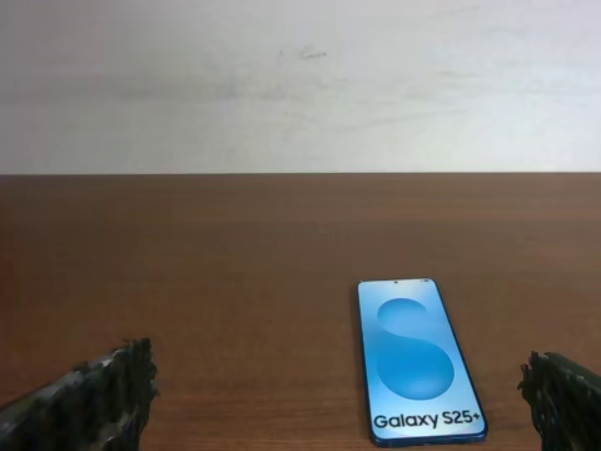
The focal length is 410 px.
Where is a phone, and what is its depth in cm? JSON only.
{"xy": [426, 411], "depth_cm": 27.1}
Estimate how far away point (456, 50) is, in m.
0.546
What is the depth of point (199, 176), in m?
0.630
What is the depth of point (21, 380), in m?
0.301
